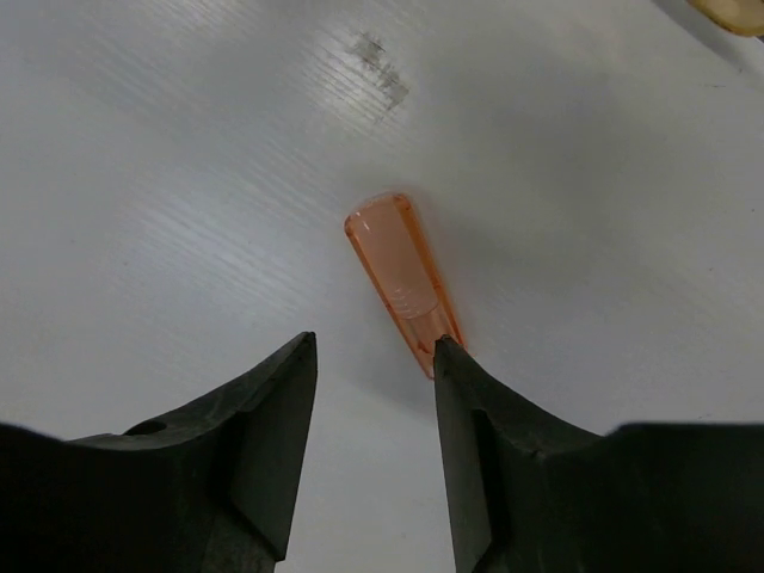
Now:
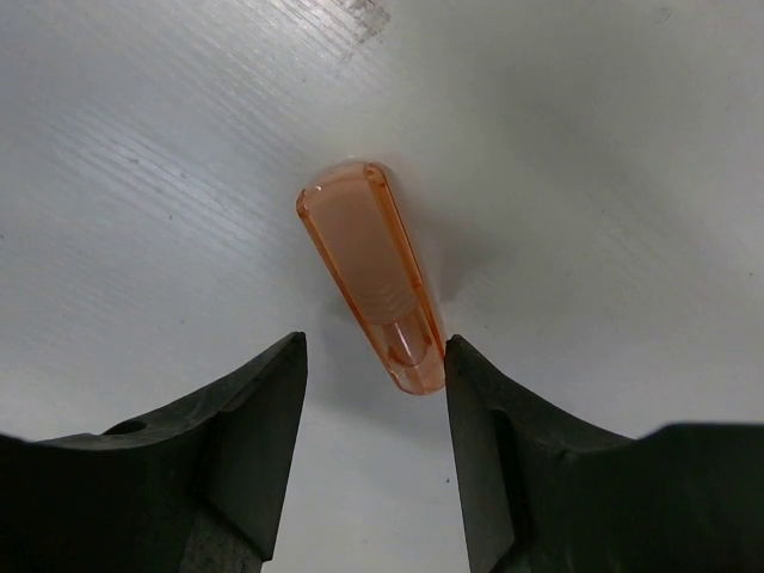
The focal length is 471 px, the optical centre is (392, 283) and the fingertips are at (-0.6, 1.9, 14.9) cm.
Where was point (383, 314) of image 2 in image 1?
[410, 311]
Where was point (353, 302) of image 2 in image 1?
[388, 301]
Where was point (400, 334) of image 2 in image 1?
[425, 328]
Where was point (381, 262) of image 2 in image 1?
[408, 267]
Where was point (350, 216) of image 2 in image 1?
[383, 234]
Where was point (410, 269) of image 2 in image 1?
[431, 274]
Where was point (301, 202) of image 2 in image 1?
[347, 224]
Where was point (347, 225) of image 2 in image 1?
[382, 239]
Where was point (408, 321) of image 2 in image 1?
[432, 316]
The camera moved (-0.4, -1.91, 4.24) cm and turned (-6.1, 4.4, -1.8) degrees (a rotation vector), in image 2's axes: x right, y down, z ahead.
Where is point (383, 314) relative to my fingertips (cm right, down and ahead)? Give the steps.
Same point in image 1: (410, 311)
Lens distortion: small
Corrected for the turn = (410, 311) rotated by (6.1, -4.4, 1.8) degrees = (374, 261)
Shift in y = 261 - 314 = -53 px
Pixels from centre = 261 - 283 = -22 px
Depth = (focal length · move down - pixels from centre · move ahead) / shift = (471 · (-1.91) - (-22) · 4.24) / (-53) = (-899.61 - (-93.28)) / (-53) = -806.33 / (-53) = 15.2 cm
Right of the camera = (x - centre x) · depth / focal length = (383 - 392) · 15.2 / 471 = -0.3 cm
Down from the camera = (y - centre y) · depth / focal length = (314 - 283) · 15.2 / 471 = 1.0 cm
From the fingertips = (right, down, depth) - fingertips = (-0.3, 1.0, 15.2) - (-0.6, 1.9, 14.9) = (0.3, -0.9, 0.3) cm
Between the fingers? maybe
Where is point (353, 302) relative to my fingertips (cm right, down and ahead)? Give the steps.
Same point in image 1: (388, 301)
Lens distortion: small
Corrected for the turn = (388, 301) rotated by (6.1, -4.4, 1.8) degrees = (352, 250)
Shift in y = 250 - 302 = -52 px
Pixels from centre = 250 - 283 = -33 px
Depth = (focal length · move down - pixels from centre · move ahead) / shift = (471 · (-1.91) - (-33) · 4.24) / (-52) = (-899.61 - (-139.92)) / (-52) = -759.69 / (-52) = 14.6 cm
Right of the camera = (x - centre x) · depth / focal length = (353 - 392) · 14.6 / 471 = -1.2 cm
Down from the camera = (y - centre y) · depth / focal length = (302 - 283) · 14.6 / 471 = 0.6 cm
From the fingertips = (right, down, depth) - fingertips = (-1.2, 0.6, 14.6) - (-0.6, 1.9, 14.9) = (-0.6, -1.3, -0.3) cm
Between the fingers? maybe
